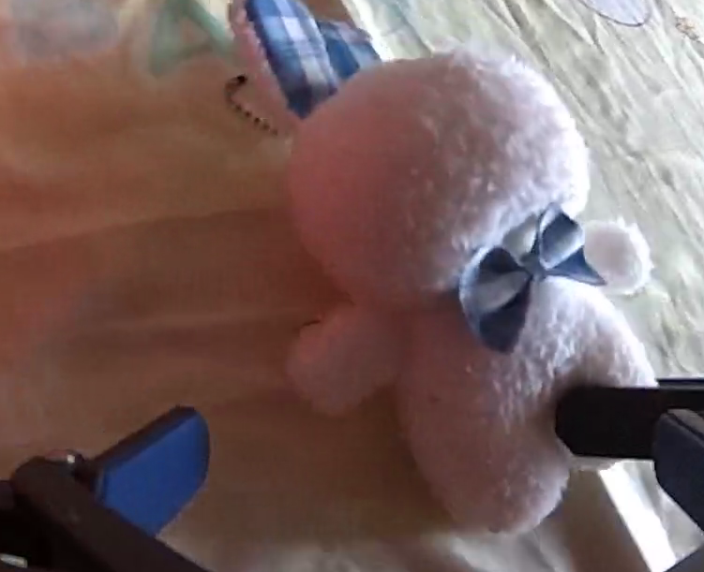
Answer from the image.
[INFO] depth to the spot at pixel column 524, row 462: 16 cm
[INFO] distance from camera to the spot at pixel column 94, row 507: 8 cm
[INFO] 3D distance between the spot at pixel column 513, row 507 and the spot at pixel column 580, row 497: 5 cm
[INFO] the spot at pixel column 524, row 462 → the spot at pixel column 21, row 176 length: 16 cm
